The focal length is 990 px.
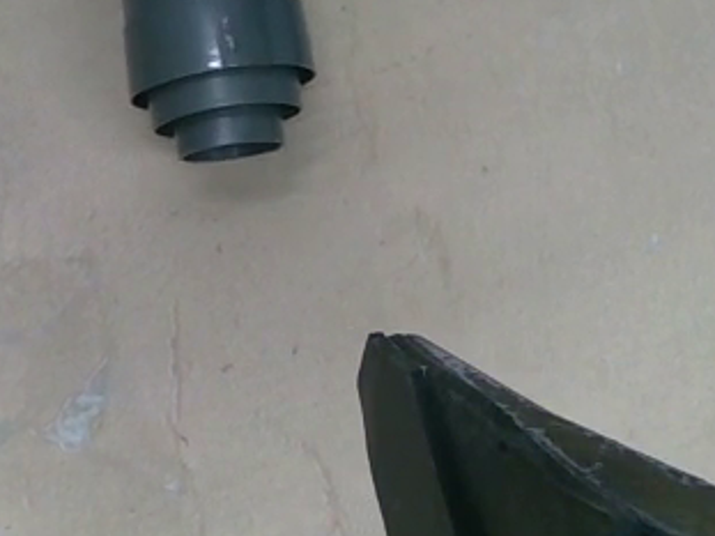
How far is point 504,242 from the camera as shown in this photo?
0.336 metres

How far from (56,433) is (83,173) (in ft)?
0.257

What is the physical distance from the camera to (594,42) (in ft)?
1.154

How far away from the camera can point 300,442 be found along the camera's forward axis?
1.015 feet

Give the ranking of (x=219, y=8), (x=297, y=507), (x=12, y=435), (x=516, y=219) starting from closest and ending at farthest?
(x=219, y=8)
(x=12, y=435)
(x=297, y=507)
(x=516, y=219)

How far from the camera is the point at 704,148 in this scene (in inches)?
14.22

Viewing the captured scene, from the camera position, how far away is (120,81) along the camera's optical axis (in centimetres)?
29.9

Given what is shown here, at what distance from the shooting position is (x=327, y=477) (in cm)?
31.1

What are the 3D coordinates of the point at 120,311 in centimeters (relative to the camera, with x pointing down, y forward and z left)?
(1.4, 29.4, 7.1)

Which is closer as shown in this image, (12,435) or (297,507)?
(12,435)

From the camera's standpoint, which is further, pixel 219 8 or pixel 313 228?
pixel 313 228

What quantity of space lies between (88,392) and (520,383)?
0.445ft

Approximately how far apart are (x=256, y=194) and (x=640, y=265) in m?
0.128

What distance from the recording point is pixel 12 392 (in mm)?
283

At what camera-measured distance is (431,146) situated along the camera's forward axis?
1.084 ft

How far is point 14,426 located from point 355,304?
11.0 centimetres

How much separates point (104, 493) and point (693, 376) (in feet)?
0.630

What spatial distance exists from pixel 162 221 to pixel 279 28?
73 mm

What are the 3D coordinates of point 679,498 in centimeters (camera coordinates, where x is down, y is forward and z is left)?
(1.9, 9.4, -2.6)

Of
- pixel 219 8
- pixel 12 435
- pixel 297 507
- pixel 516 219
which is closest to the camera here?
pixel 219 8

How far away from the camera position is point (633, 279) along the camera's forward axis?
0.349m

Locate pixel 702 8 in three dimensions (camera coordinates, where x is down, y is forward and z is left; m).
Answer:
(-0.089, 0.366, -0.114)

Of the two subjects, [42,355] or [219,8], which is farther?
[42,355]
